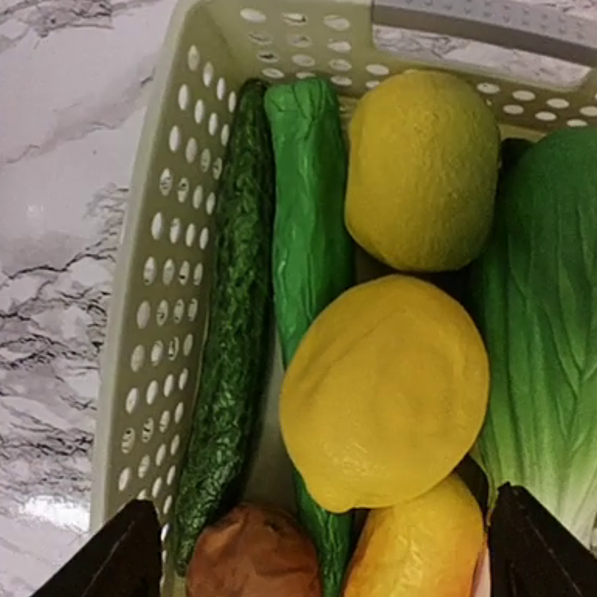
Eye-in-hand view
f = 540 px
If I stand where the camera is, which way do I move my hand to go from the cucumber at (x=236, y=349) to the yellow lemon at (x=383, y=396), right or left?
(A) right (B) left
(A) right

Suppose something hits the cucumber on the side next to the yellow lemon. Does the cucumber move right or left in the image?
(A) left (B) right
(A) left

